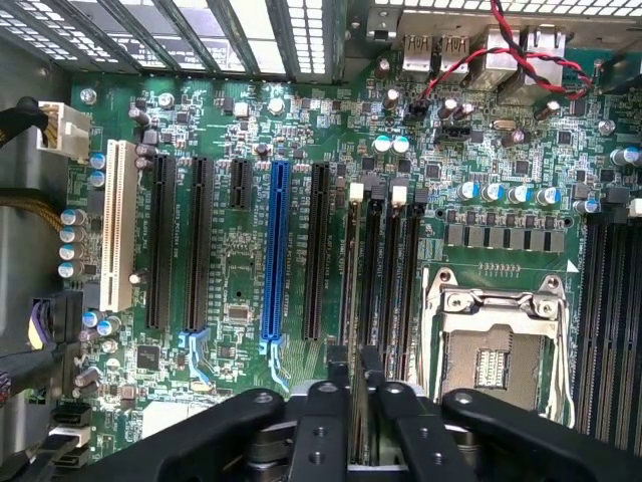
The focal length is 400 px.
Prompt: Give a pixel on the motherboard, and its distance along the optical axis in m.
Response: (241, 261), 0.208 metres

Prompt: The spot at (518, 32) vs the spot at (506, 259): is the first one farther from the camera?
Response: no

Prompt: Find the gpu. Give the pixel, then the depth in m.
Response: I'd need a view that shows the gpu, and this one doesn't.

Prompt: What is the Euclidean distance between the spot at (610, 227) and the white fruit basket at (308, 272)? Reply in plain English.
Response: I can't answer that: there isn't a white fruit basket in the photo.

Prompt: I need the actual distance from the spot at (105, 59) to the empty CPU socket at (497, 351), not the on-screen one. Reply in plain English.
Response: approx 0.244 metres

